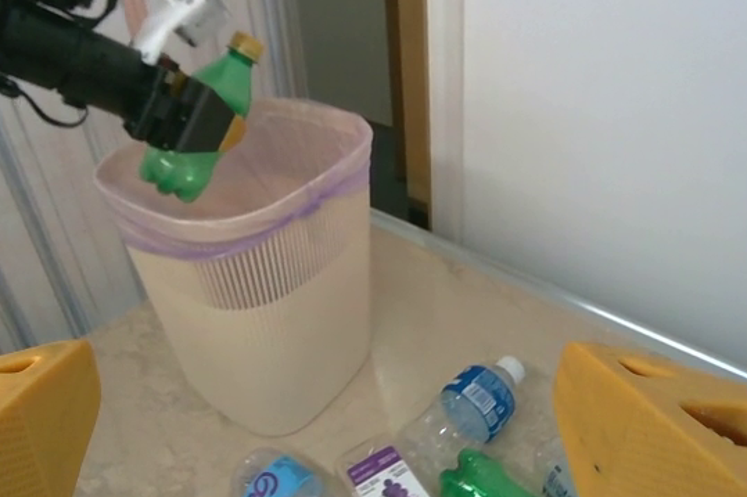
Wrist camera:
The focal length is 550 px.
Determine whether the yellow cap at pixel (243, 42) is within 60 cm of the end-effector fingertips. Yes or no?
yes
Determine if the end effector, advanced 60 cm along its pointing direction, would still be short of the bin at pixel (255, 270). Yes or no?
no
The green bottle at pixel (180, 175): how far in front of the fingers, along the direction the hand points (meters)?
0.350
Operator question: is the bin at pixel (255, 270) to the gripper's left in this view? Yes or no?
yes
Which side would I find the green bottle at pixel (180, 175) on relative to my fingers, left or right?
left
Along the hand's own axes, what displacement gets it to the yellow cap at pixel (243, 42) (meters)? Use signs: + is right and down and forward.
(-0.075, 0.044, 0.417)
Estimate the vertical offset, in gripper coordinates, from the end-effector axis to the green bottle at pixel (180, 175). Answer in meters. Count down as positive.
0.143
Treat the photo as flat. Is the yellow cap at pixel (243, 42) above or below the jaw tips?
above
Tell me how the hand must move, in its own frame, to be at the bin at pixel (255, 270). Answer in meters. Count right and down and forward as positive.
(-0.061, 0.218, 0.315)
